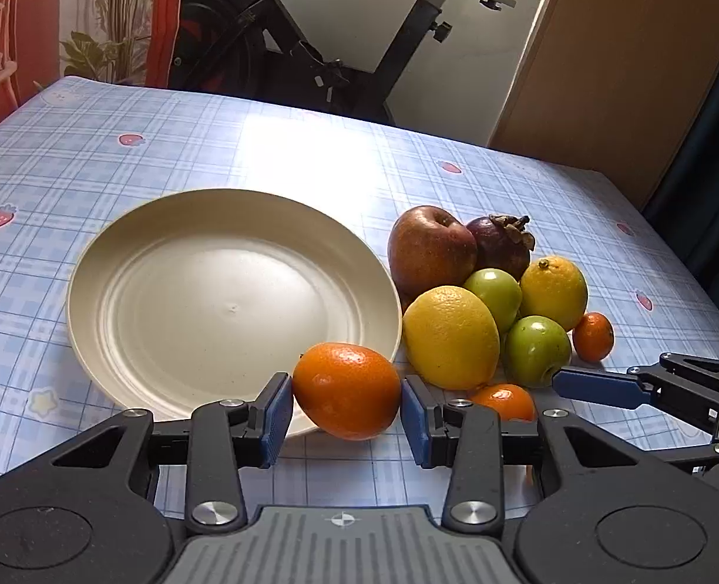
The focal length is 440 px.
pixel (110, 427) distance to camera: 8.3 cm
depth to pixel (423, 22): 89.2 cm
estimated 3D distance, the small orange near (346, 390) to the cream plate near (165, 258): 19.1 cm
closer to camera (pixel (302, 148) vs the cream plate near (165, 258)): The cream plate near (165, 258)
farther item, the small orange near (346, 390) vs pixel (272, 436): The small orange near (346, 390)
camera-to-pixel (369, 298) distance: 28.7 cm
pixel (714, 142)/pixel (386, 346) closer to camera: Pixel (386, 346)
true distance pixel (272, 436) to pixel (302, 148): 38.7 cm
